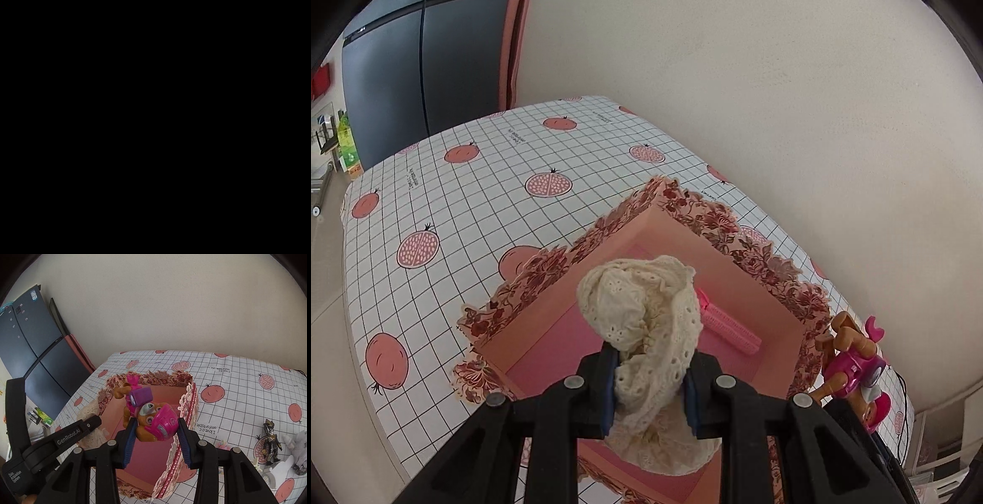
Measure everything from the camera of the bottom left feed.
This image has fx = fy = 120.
> Between the point at <147, 453> and the purple backpack near <141, 396>, which is at greater depth? Tell me briefly.
My answer is the point at <147, 453>.
> Between the point at <166, 391> and the point at <59, 385>, which is at greater depth? Tell me briefly.
My answer is the point at <59, 385>.
> Between the point at <231, 314> and the point at <89, 308>, which is at greater depth? Tell me briefly.
My answer is the point at <89, 308>.
> Between the point at <150, 291> and the point at <106, 332>, which is at greater depth? Tell me briefly.
My answer is the point at <106, 332>.
